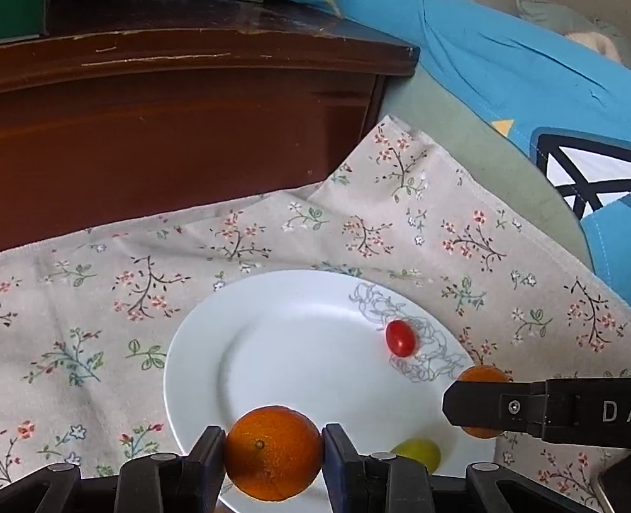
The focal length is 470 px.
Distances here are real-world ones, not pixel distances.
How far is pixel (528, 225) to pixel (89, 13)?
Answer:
I'd say 378 millimeters.
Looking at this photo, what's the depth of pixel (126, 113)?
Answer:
The depth is 298 millimeters.
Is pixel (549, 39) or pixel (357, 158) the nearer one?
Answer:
Pixel (549, 39) is closer to the camera.
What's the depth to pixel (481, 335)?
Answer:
About 357 millimeters from the camera.
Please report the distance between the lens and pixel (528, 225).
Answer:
Maybe 330 millimeters.
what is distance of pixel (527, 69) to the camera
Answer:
It's roughly 317 millimeters from the lens.
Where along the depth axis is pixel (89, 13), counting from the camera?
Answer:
Looks like 310 millimeters.
